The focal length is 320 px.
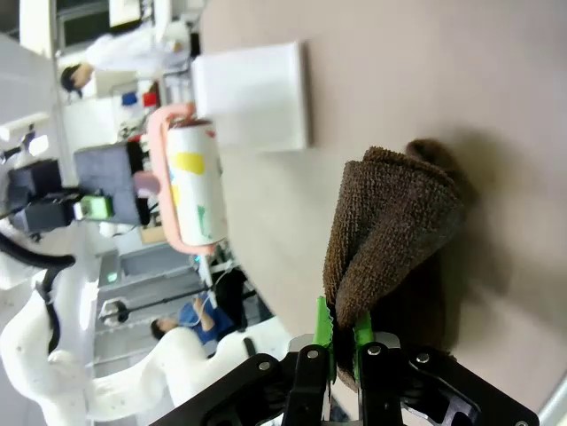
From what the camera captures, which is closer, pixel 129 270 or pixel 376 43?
pixel 376 43

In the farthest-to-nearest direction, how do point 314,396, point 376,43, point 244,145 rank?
point 244,145
point 376,43
point 314,396

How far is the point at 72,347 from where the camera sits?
320.8cm

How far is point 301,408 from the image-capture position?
3.03 inches

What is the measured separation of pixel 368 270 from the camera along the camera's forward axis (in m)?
0.117

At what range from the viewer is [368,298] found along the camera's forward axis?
118 mm

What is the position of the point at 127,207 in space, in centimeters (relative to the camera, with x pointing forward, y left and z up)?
(27.1, 13.7, 1.4)

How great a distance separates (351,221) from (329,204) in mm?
191

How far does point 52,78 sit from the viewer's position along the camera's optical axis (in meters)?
4.152

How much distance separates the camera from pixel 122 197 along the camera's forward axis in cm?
26.9

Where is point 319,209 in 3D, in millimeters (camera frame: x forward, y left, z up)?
(333, -42, 14)

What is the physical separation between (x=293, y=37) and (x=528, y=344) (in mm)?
323

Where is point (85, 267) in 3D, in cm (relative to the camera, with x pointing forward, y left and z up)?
(477.0, 326.7, -75.7)

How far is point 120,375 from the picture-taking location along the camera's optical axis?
652mm

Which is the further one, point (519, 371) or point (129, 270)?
point (129, 270)

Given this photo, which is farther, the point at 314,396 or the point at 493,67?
the point at 493,67

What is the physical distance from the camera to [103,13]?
172.14 inches

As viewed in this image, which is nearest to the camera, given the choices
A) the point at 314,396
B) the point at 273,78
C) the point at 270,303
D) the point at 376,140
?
the point at 314,396

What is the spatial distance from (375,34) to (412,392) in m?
0.214

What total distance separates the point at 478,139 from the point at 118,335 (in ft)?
15.491

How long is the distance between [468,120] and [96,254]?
6.298 m

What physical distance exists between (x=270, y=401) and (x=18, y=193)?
0.357 meters

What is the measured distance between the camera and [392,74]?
191 mm
